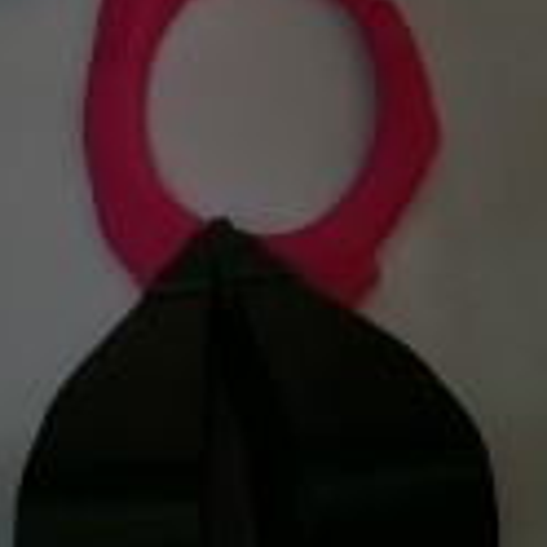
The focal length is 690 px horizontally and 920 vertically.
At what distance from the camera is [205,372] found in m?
0.097

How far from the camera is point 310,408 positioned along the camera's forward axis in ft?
0.280

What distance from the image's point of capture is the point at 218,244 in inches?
5.45

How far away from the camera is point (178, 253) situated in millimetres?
138

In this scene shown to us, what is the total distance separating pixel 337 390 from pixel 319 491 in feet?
0.049

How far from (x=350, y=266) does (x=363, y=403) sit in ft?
0.190

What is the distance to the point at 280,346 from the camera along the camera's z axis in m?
0.100

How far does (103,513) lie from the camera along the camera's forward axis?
0.235 ft

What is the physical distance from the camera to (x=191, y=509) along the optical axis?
7.3 cm

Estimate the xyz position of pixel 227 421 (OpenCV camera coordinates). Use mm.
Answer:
(-9, 20, 131)

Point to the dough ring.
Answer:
(134, 68)

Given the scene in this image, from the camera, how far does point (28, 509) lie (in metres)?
0.071

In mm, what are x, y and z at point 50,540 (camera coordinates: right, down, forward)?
(-23, 20, 71)
